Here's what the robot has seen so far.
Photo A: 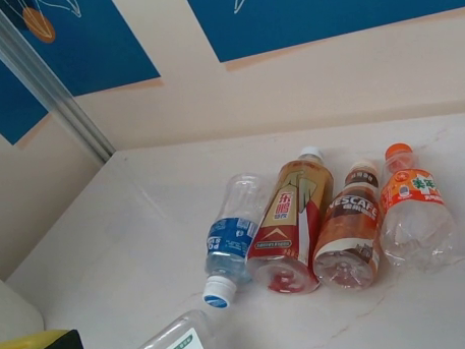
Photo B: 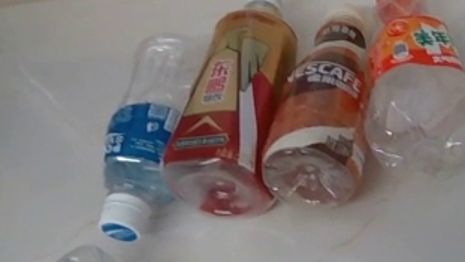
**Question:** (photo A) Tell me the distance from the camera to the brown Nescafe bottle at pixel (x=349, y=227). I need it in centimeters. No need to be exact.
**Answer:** 36

